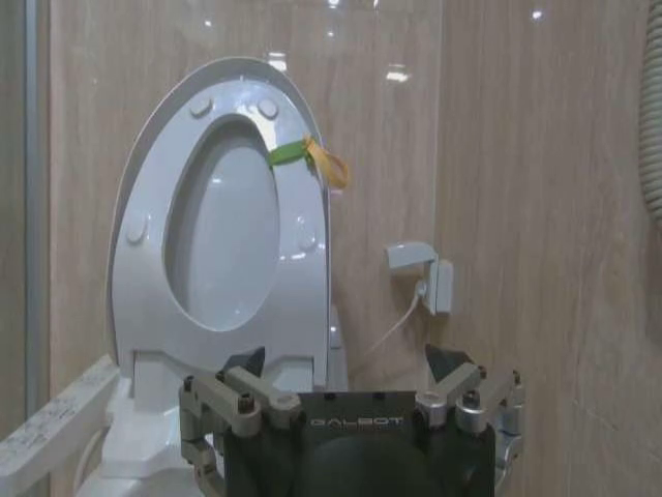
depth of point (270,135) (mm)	635
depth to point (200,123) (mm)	644
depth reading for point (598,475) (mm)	374
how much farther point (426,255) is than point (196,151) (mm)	207
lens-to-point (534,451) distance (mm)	485
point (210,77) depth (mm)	685
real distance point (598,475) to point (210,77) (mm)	785
